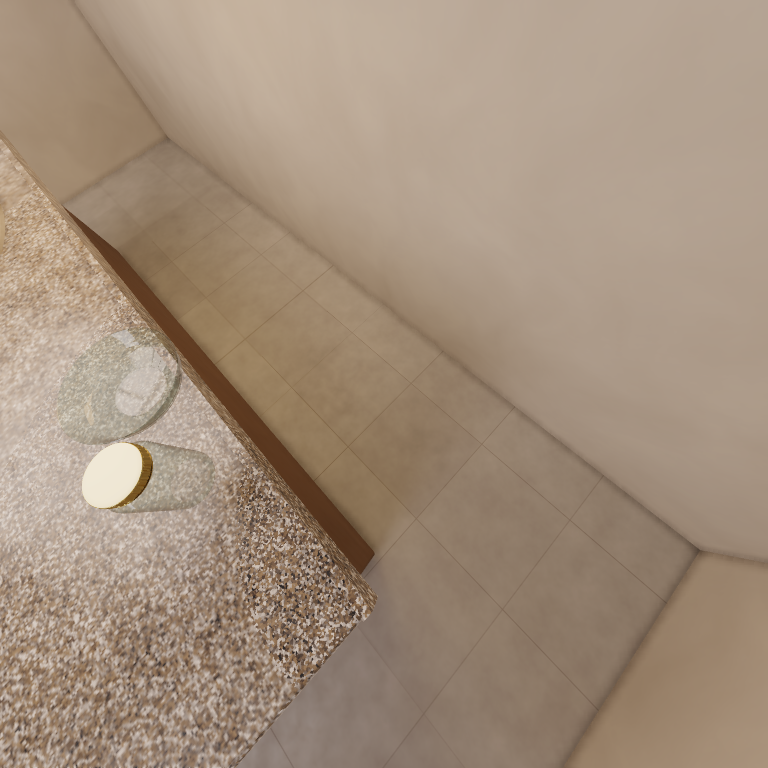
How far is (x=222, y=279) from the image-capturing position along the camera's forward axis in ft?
6.210

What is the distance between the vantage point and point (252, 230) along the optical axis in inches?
79.71

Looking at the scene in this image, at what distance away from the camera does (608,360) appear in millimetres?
809

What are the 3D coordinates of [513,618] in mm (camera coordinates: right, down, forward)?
(497, 901, 1124)

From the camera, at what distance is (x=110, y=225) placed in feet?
7.217

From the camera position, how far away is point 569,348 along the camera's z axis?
88.3 centimetres

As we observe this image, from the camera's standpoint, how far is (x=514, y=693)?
1.049 meters

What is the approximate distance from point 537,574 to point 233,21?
2.211 meters

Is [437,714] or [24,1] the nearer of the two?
[437,714]

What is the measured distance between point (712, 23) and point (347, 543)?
132.4cm

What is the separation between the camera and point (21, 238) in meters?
0.899

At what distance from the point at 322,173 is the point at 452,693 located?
2041mm

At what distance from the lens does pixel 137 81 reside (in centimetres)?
205.8

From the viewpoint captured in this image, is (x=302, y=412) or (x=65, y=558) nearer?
(x=65, y=558)

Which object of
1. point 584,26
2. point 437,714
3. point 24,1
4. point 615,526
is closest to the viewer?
point 584,26

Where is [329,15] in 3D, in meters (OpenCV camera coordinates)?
(-0.127, -0.860, 0.683)

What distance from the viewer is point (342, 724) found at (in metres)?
1.066

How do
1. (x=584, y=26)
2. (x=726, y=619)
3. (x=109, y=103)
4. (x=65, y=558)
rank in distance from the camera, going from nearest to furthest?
(x=584, y=26) < (x=65, y=558) < (x=726, y=619) < (x=109, y=103)

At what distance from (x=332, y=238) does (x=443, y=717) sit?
208.9 centimetres

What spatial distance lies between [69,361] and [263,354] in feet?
3.143

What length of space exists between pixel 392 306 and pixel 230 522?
4.344 feet

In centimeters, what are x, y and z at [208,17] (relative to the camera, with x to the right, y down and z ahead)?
(-60.2, -125.7, 100.4)
